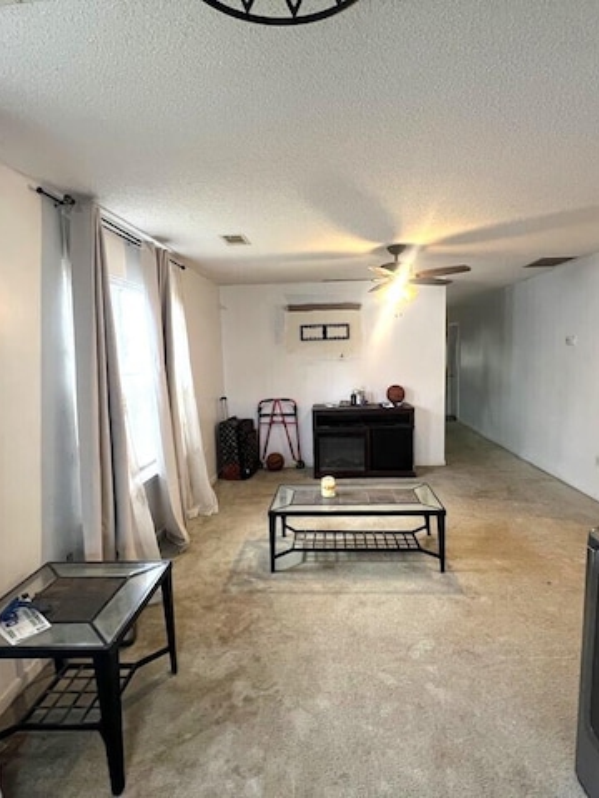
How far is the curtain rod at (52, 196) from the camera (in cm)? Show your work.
Opposite edges: (35, 191), (75, 203)
Actual span ≈ 21.6 cm
Apparent span = √((75 - 35)² + (203 - 191)²) = 42 px
Focal length ≈ 440 px
Depth = focal length × actual span / apparent span = 440 × 21.6 / 42 = 226.3 cm
